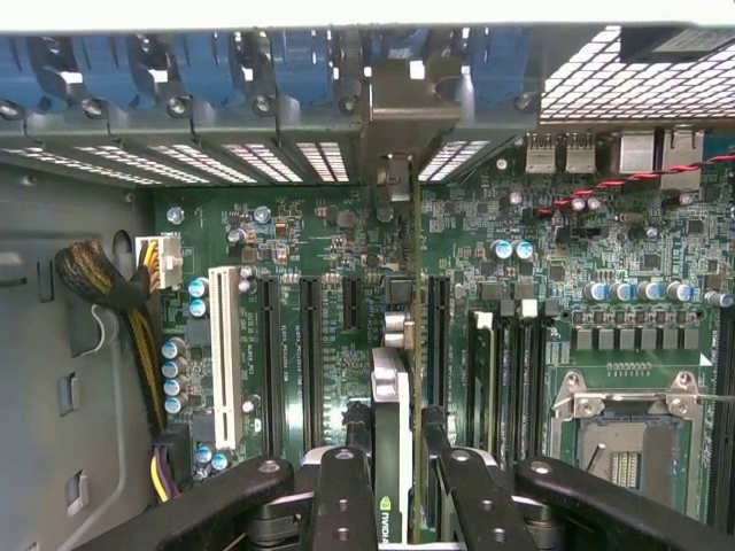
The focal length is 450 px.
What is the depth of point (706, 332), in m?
0.22
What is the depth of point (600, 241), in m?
0.22
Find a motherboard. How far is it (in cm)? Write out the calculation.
Pixel: (570, 344)
Edges: (162, 298), (719, 341)
Size in pixels = √((719 − 162)² + (341 − 298)²) = 559 px
True size ≈ 27.4 cm
Distance = focal length × true size / size in pixels = 450 × 27.4 / 559 = 22.1 cm
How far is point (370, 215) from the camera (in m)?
0.22
